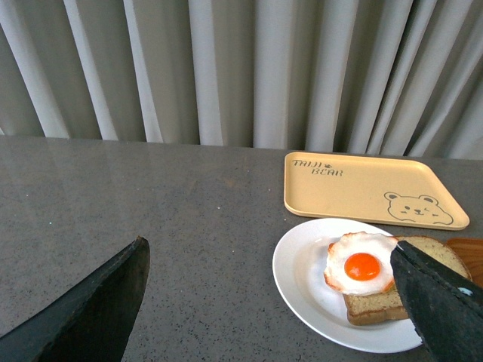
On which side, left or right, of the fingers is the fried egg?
right
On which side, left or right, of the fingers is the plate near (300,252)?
right
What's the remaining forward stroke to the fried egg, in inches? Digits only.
7.2
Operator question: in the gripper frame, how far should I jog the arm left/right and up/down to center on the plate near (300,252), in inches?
2.9 right, 8.5 down
